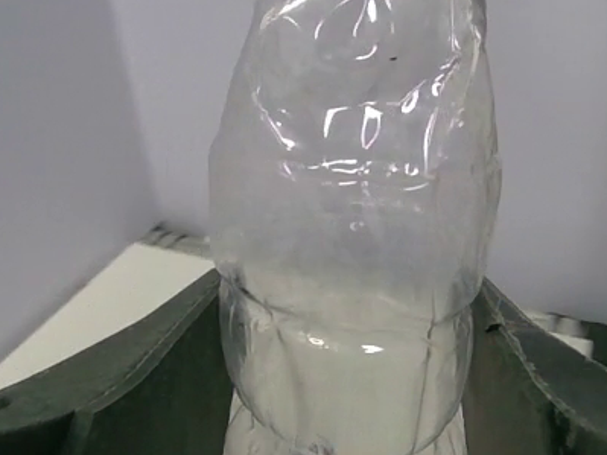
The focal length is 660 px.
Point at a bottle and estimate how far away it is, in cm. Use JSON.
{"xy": [353, 162], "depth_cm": 9.9}
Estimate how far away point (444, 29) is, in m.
0.101
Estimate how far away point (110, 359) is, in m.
0.091
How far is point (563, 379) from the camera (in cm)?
8.5
